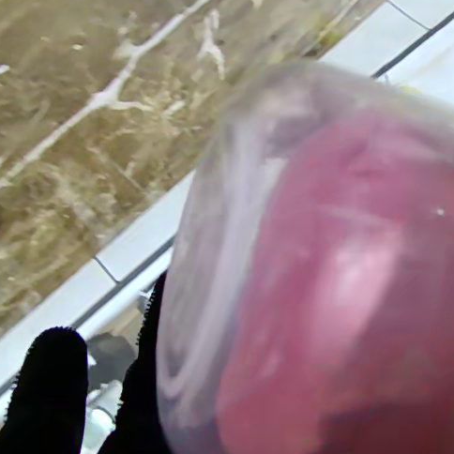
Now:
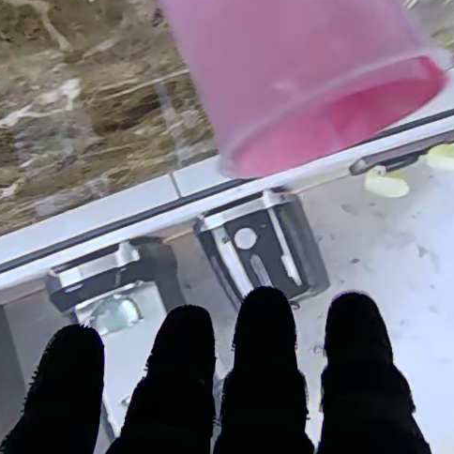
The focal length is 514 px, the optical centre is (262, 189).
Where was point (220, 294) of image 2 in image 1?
hidden
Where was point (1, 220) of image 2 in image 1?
out of view
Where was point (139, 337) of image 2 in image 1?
hidden
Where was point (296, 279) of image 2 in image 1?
hidden
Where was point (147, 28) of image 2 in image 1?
out of view
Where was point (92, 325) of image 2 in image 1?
hidden
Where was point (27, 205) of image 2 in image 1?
out of view
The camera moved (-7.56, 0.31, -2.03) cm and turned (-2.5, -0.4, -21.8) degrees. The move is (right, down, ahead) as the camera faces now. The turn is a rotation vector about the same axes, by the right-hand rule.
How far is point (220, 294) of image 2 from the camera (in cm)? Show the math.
Match in image 1: hidden, so can't triangulate
Estimated depth ≈ 48.6 cm
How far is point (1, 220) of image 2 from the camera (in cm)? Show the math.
Match in image 1: out of view, so can't triangulate
Estimated depth ≈ 37.4 cm
